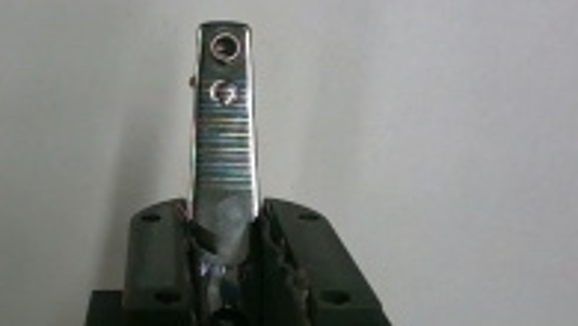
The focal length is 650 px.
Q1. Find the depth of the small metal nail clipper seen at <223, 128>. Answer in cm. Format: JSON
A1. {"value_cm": 9.4}

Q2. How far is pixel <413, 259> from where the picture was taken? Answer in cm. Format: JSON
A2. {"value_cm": 16.2}

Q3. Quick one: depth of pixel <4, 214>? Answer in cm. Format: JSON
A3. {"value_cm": 15.2}

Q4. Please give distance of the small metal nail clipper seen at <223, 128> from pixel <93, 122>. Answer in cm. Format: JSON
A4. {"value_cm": 7.8}

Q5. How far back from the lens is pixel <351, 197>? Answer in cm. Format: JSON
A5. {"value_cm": 16.3}

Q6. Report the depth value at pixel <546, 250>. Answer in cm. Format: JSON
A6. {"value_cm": 16.6}

